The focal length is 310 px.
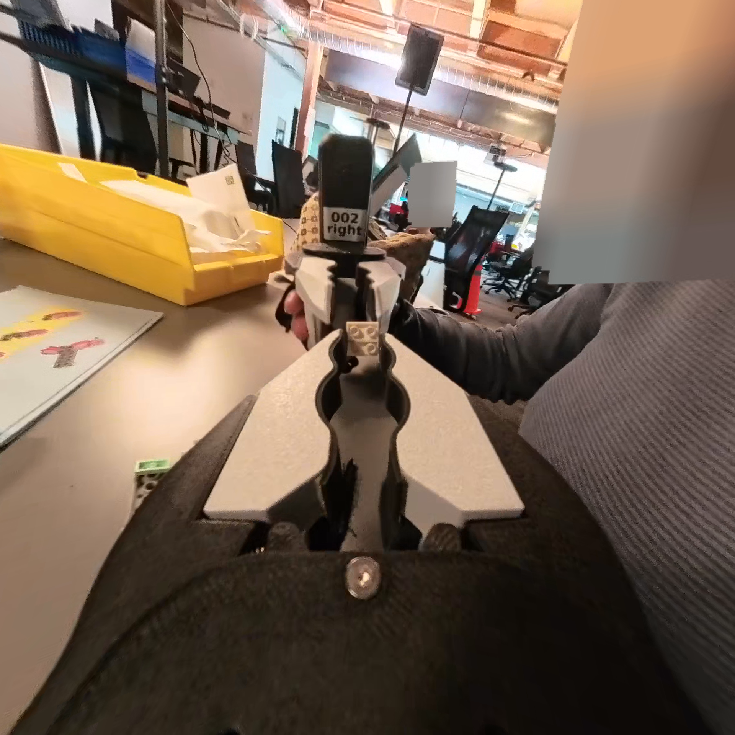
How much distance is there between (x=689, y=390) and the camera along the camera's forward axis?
0.544 ft

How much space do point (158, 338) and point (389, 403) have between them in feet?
0.908

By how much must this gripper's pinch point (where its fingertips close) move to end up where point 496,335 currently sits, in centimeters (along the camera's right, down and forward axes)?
(16.5, -2.6, 24.4)

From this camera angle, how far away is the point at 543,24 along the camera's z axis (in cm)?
378.6

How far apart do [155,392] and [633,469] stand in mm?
312

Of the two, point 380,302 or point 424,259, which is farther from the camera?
point 424,259

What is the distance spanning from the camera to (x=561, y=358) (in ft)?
1.134

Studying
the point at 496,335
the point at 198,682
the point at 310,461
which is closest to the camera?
the point at 198,682

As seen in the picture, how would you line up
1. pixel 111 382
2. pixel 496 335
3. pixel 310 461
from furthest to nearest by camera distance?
pixel 496 335
pixel 111 382
pixel 310 461

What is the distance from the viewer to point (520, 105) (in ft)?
14.947

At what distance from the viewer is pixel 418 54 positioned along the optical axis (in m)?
2.116

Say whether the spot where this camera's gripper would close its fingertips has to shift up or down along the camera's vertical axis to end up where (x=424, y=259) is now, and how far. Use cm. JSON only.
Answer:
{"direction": "up", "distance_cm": 18.7}

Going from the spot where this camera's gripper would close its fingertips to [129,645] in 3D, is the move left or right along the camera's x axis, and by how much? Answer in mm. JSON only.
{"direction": "left", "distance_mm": 34}

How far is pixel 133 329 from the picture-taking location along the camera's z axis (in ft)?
0.963

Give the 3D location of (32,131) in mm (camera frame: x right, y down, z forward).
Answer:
(-3743, -2638, 3447)

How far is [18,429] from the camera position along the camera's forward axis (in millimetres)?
173

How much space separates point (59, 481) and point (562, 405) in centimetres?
33.1

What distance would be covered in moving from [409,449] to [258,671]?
0.049 m

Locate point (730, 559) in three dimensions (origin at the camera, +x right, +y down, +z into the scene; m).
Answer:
(0.139, 0.073, 0.118)

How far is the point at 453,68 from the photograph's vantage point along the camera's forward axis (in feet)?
13.999

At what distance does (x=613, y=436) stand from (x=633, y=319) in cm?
10.8

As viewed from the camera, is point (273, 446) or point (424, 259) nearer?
point (273, 446)

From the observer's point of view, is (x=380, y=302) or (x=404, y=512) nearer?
(x=404, y=512)

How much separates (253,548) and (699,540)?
0.585 feet

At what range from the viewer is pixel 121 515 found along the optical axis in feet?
0.503

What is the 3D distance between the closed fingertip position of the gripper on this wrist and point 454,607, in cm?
11.8

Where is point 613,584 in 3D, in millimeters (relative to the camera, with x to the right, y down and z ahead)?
(42, 37, 53)
